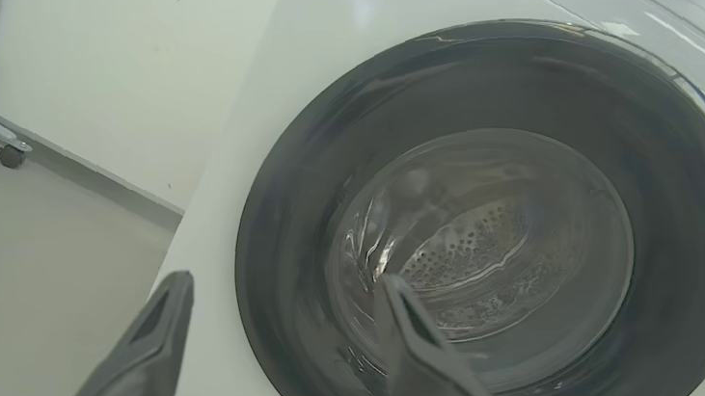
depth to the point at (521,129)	46.7 centimeters.
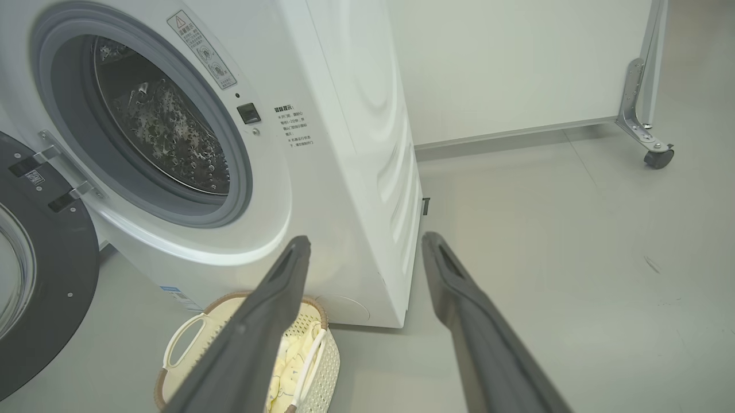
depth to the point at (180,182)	49.7 centimeters.
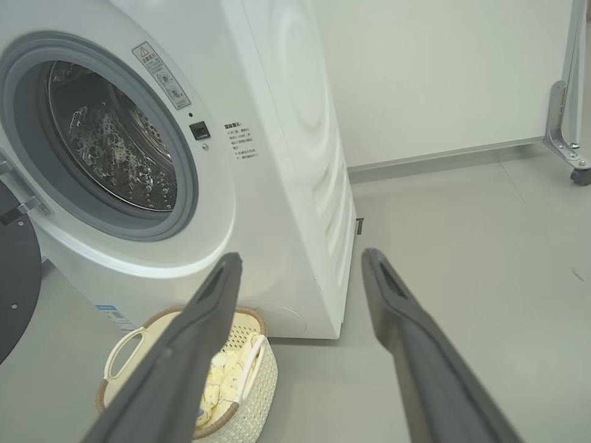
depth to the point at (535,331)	52.4 centimeters.
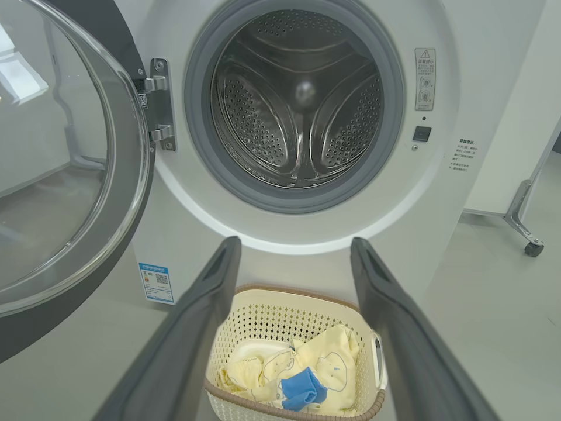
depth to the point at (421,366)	6.0 centimeters.
